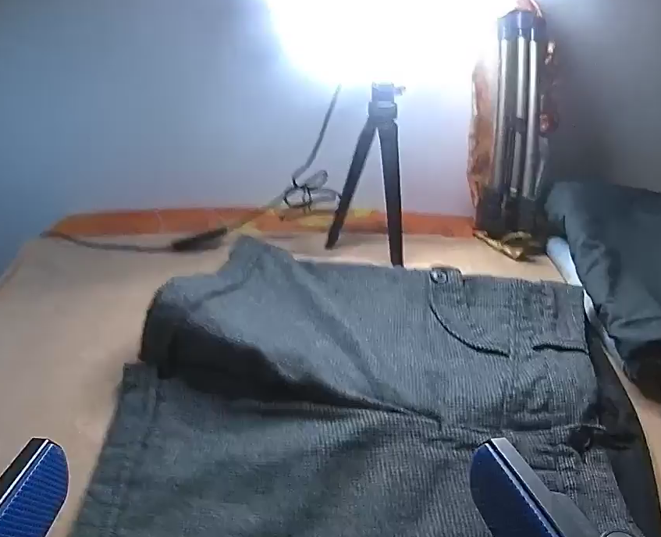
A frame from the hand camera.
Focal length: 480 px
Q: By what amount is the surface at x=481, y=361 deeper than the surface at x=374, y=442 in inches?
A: It's 3.3 inches deeper.
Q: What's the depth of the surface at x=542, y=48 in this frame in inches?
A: About 19.7 inches from the camera.
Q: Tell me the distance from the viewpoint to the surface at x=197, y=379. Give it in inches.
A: It's about 14.1 inches away.
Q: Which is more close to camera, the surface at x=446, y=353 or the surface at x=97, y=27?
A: The surface at x=446, y=353 is nearer.
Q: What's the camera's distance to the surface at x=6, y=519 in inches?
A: 2.6 inches.
